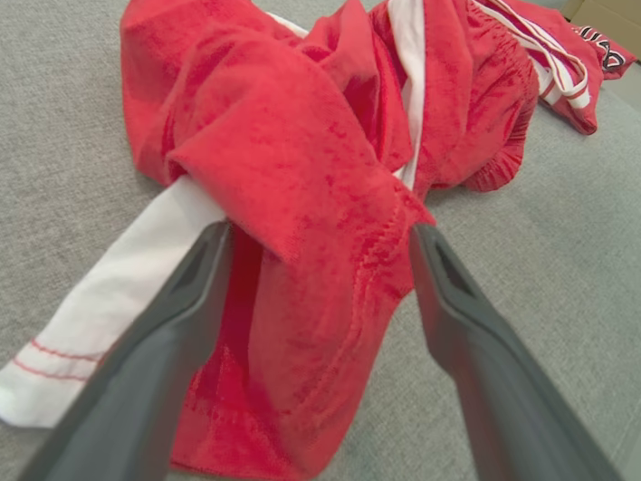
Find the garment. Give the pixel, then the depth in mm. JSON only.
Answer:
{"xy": [290, 138], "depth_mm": 106}

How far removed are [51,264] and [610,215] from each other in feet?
1.02

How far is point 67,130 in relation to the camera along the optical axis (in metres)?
0.16

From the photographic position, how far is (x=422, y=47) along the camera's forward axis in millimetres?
163

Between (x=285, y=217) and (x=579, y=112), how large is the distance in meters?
0.31

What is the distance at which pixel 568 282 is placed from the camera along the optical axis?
0.747 feet

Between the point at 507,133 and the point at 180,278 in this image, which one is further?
the point at 507,133

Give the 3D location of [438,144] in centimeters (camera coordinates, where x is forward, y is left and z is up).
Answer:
(17.0, -4.5, 3.7)

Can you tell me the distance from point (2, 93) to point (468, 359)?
0.19 meters

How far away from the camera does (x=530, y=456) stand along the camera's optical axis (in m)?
0.06

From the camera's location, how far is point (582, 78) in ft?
1.06

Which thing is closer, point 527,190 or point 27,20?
point 27,20

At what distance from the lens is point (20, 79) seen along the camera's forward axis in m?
0.17

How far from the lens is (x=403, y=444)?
0.15 metres

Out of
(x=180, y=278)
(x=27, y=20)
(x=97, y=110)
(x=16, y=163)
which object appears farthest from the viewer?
(x=27, y=20)

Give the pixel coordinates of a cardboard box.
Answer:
(634, 20)

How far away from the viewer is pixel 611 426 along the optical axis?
19.0 centimetres

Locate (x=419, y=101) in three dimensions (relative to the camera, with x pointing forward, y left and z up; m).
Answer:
(0.160, -0.036, 0.051)
